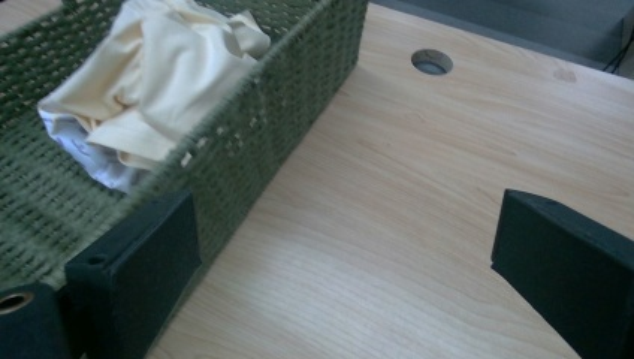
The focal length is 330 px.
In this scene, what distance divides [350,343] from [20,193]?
29.5cm

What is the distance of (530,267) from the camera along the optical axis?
0.080 m

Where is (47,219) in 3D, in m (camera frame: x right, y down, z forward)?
(-0.217, 0.032, 0.260)

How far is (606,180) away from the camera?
29.8 centimetres

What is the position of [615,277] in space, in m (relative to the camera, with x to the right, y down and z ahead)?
(0.056, 0.019, 0.061)

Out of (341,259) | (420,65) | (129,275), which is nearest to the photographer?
(129,275)

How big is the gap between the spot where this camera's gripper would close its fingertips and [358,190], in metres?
0.177

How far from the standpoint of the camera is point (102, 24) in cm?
35.0

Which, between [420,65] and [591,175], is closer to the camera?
[591,175]

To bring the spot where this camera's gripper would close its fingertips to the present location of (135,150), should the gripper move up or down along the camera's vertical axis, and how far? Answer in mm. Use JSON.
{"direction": "up", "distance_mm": 28}

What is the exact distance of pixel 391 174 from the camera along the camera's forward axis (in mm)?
297

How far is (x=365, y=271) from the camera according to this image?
24.8cm

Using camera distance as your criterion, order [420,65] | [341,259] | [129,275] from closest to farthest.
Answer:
[129,275] → [341,259] → [420,65]

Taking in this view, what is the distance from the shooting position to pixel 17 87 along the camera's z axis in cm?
30.3

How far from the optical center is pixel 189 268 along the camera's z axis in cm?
8.7

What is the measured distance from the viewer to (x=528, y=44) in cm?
143.4

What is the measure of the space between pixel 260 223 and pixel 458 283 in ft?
0.526

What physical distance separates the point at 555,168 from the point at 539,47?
4.811ft

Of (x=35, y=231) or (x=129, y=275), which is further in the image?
(x=35, y=231)

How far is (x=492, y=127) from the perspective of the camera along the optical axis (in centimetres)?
33.1

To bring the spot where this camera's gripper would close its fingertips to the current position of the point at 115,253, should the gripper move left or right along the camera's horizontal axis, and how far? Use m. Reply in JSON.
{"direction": "left", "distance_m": 0.046}

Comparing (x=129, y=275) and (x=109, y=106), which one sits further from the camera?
(x=109, y=106)

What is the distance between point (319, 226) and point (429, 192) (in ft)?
0.340

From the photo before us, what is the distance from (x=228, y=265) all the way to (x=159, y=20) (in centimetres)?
19.2

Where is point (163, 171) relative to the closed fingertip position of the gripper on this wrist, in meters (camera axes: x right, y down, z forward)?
(-0.082, -0.010, 0.043)

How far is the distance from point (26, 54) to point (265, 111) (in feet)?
0.839

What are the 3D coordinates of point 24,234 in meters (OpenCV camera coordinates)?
(-0.228, 0.043, 0.253)
